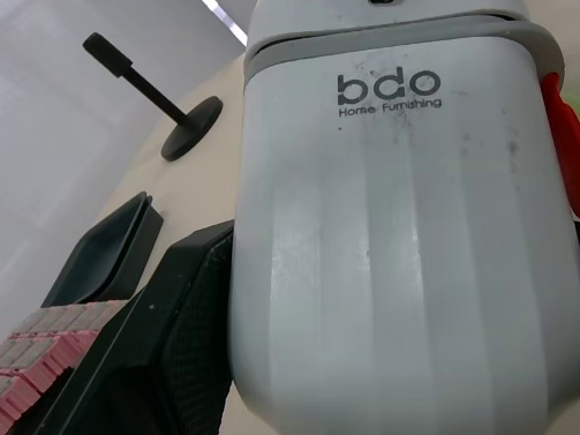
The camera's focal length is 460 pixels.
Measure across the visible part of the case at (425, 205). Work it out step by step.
Real span ≈ 5.9 cm
Opposite edges: (236, 205), (569, 205)
Span in the image = 569 - 236 = 333 px
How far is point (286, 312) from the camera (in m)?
0.070
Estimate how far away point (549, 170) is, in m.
0.078
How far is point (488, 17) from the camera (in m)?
0.088
